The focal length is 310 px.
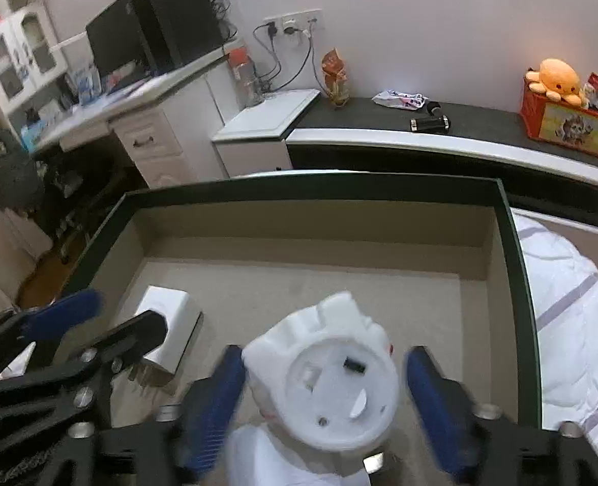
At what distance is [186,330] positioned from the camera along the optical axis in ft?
0.611

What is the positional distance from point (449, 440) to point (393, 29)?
1.198m

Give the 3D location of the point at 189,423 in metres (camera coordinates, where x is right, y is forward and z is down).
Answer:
(-0.029, 0.068, 0.045)

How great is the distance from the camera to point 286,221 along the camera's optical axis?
212 mm

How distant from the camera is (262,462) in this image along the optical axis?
0.088 metres

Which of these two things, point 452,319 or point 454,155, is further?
point 454,155

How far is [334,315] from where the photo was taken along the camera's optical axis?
9.6cm

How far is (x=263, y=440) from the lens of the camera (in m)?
0.096

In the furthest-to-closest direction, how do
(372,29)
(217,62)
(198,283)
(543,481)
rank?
(217,62), (372,29), (198,283), (543,481)

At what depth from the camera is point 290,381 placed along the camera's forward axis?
0.085 m

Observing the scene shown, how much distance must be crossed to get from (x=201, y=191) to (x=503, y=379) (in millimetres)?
217

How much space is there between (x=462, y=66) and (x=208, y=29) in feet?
3.145

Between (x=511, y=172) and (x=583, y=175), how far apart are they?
24.0cm

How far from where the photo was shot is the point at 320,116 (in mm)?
1077

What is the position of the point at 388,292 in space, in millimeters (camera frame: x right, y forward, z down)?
(52, 178, 29)

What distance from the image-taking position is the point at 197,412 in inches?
2.81

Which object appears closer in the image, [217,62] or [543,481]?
[543,481]

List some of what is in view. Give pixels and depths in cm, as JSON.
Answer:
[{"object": "white plastic toy", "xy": [330, 382], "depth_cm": 8.7}, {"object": "white quilt", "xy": [584, 332], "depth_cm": 11.9}]
